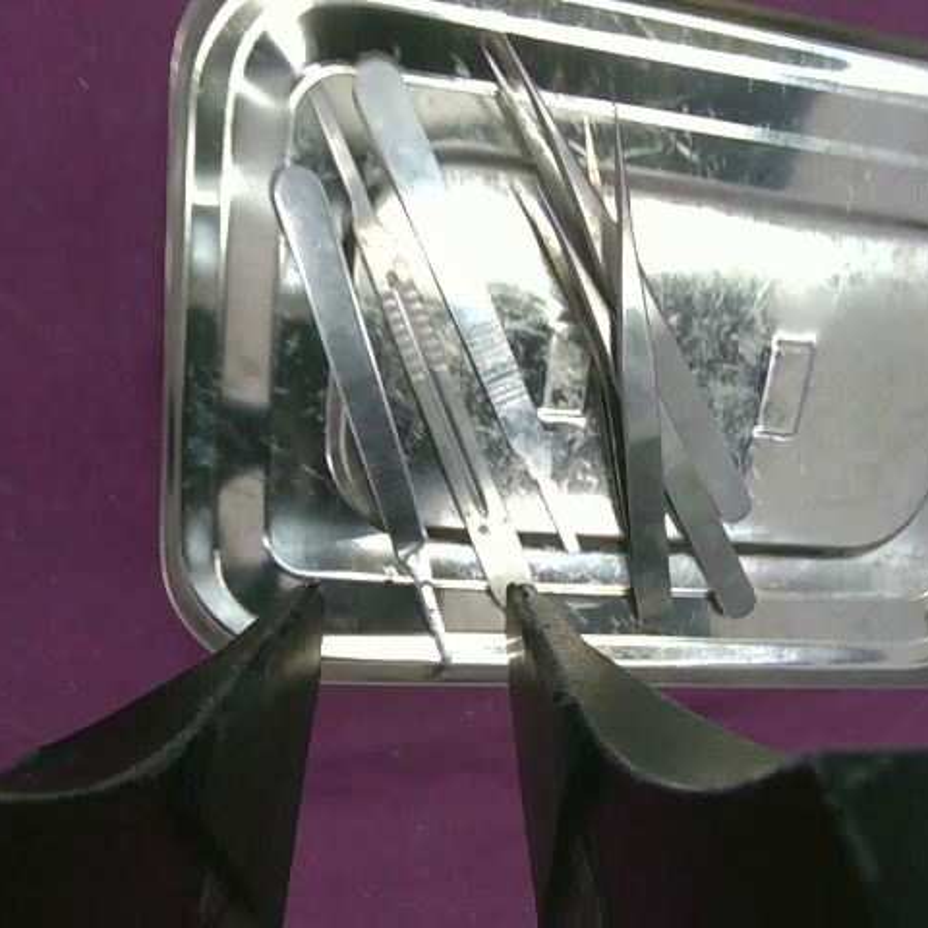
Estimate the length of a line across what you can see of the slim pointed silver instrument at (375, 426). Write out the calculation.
True size ≈ 12.3 cm
Opposite edges: (289, 167), (447, 644)
Size in the image = sqrt((447 - 289)^2 + (644 - 167)^2) = 502 px
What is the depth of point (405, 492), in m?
0.19
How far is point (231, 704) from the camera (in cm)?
8.8
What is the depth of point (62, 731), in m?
0.19
